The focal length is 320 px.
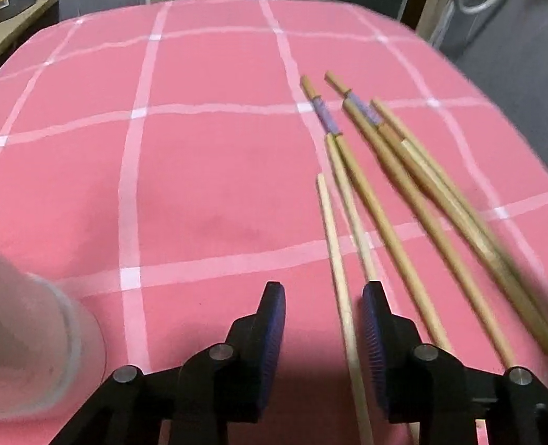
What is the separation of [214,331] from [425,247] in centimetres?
10.8

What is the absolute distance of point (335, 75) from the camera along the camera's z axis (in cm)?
22.1

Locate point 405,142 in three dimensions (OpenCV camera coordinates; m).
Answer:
(0.081, -0.050, 0.183)

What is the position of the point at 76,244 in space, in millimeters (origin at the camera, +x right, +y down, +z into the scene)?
(-95, 11, 132)

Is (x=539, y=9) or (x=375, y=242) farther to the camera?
(x=539, y=9)

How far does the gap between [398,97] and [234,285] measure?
182 millimetres

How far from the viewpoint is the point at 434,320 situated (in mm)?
124

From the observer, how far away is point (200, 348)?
117 millimetres

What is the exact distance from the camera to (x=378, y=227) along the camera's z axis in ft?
0.501

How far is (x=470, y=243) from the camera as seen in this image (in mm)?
150

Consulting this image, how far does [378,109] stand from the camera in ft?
0.670

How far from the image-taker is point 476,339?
121 millimetres

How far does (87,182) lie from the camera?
5.81 inches

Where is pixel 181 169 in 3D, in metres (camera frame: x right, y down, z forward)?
(-0.048, -0.027, 0.159)

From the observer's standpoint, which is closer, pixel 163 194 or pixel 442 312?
pixel 442 312

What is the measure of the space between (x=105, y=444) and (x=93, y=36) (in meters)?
0.318

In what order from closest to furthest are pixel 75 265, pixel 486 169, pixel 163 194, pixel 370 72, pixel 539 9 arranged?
1. pixel 75 265
2. pixel 163 194
3. pixel 486 169
4. pixel 370 72
5. pixel 539 9

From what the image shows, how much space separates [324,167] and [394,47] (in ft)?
0.603

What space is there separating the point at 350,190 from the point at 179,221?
0.290ft

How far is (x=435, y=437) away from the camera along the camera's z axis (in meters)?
0.047

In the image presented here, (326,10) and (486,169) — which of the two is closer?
(486,169)

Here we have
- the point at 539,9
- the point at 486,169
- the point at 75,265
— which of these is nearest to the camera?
the point at 75,265

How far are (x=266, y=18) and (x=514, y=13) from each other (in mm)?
726
